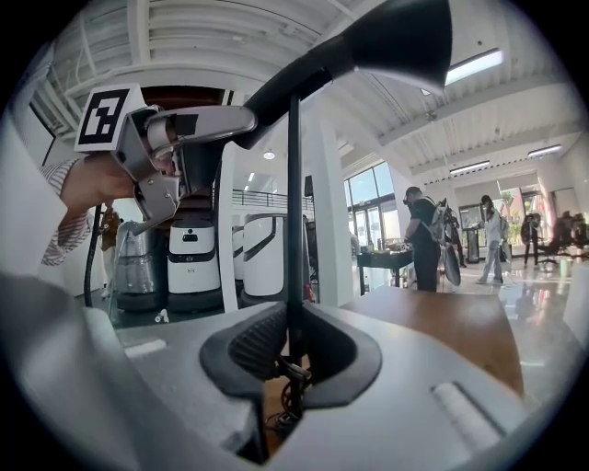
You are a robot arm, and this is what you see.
Q: The point at <236, 218> or the point at <278, 266>, farther from camera?
A: The point at <236, 218>
Q: Is the gap between the camera and the point at <344, 166> smaller than 10 m? Reply YES or NO.
A: YES
Q: Estimate how far from the lens the point at <307, 278> is. Measure in m.
A: 1.48 m
Q: What distance separates the point at <237, 206> from the camera, in m?
A: 6.12 m
Q: how far between the point at <307, 278> and the point at <236, 218>
Measure in m.
A: 5.49 m
Q: Let me know the depth of the point at <249, 222>. Measure in m.
A: 1.43 m
